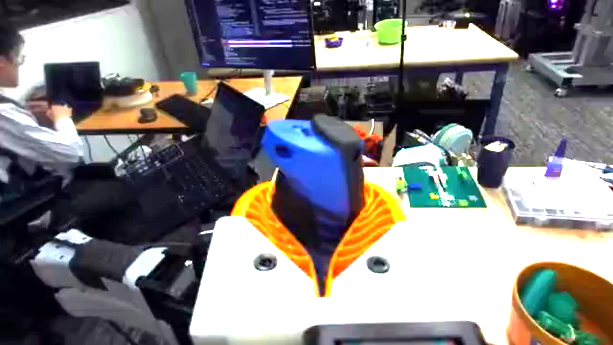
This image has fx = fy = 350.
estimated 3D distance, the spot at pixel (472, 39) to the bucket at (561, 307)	2.36 m
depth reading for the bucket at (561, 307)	0.47 m
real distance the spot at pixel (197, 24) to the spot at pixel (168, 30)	2.04 m
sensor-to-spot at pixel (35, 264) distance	0.45 m
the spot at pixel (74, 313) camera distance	0.49 m
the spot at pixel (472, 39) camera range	2.42 m
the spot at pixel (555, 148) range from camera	2.61 m
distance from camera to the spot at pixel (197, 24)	1.56 m
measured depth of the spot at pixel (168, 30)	3.29 m
